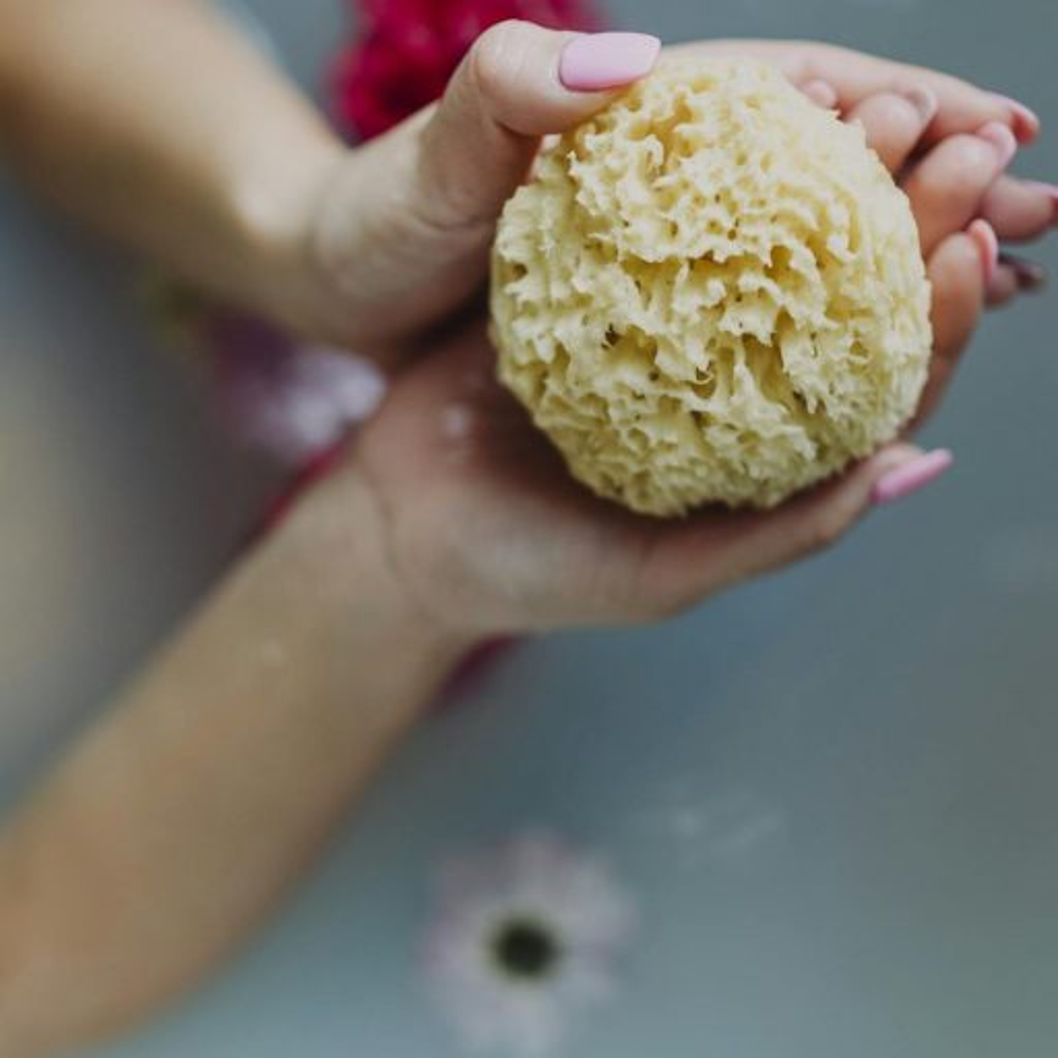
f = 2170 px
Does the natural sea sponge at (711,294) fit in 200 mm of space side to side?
Yes.
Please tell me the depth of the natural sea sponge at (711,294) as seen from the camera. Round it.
~0.45 m.
